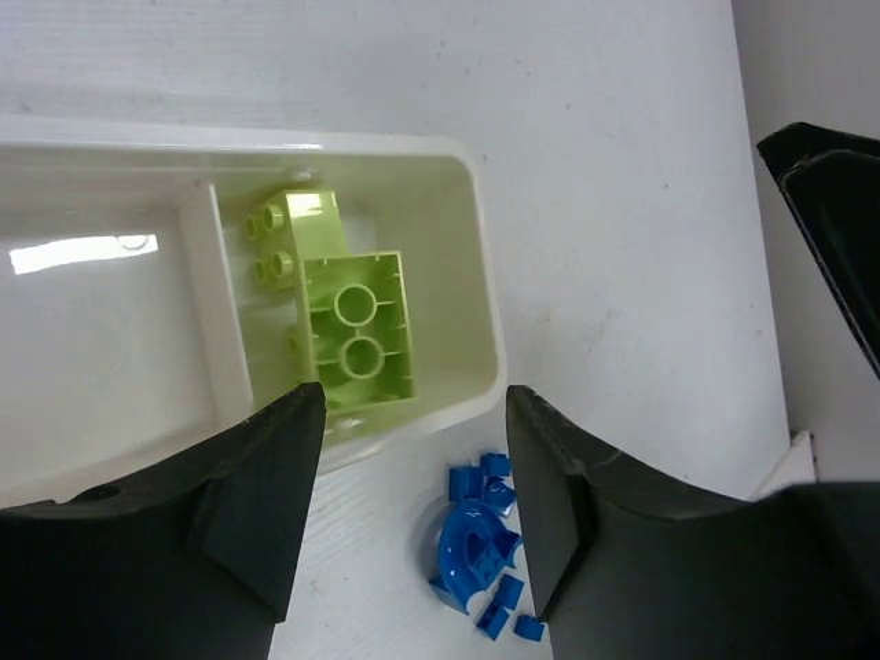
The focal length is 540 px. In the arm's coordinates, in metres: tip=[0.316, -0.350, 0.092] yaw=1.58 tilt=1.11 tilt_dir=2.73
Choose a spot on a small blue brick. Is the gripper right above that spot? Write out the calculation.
Small blue brick: pixel (532, 633)
Going straight down, the gripper lands at: (354, 392)
Gap right in the image ≈ 0.142 m
Gap up in the image ≈ -0.139 m
Image right, in the arm's axes = (cos(yaw), sin(yaw)) = (cos(1.58), sin(1.58)) = (-0.009, 1.000)
Image up, in the arm's axes = (-sin(yaw), cos(yaw)) = (-1.000, -0.009)
Move = gap right × image right + gap up × image up = 0.142 × (-0.009, 1.000) + (-0.139) × (-1.000, -0.009) = (0.138, 0.143) m
Goal = tip + move = (0.316, -0.350) + (0.138, 0.143) = (0.454, -0.207) m
Distance to move = √(0.138² + 0.143²) = 0.199 m
Lined up (within 0.02 m)? 0.199 ≥ 0.02, so no
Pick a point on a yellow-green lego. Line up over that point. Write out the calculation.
Yellow-green lego: pixel (349, 337)
Going straight down, the gripper lands at: (354, 392)
Gap right in the image ≈ -0.002 m
Gap up in the image ≈ 0.019 m
Image right, in the arm's axes = (cos(yaw), sin(yaw)) = (cos(1.58), sin(1.58)) = (-0.009, 1.000)
Image up, in the arm's axes = (-sin(yaw), cos(yaw)) = (-1.000, -0.009)
Move = gap right × image right + gap up × image up = -0.002 × (-0.009, 1.000) + 0.019 × (-1.000, -0.009) = (-0.019, -0.002) m
Goal = tip + move = (0.316, -0.350) + (-0.019, -0.002) = (0.297, -0.352) m
Distance to move = √((-0.019)² + (-0.002)²) = 0.019 m
Lined up to begin with (within 0.02 m)? 0.019 < 0.02, so yes
